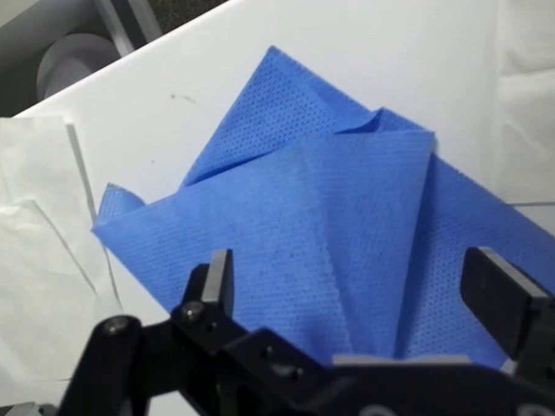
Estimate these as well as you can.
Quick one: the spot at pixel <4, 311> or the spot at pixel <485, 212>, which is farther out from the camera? the spot at pixel <4, 311>
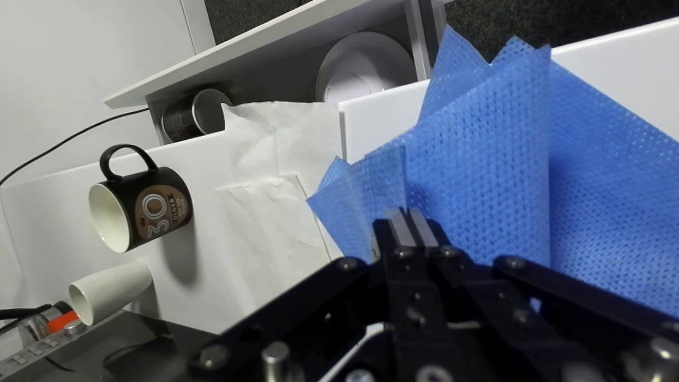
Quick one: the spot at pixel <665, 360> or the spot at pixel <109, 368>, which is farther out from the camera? the spot at pixel <109, 368>
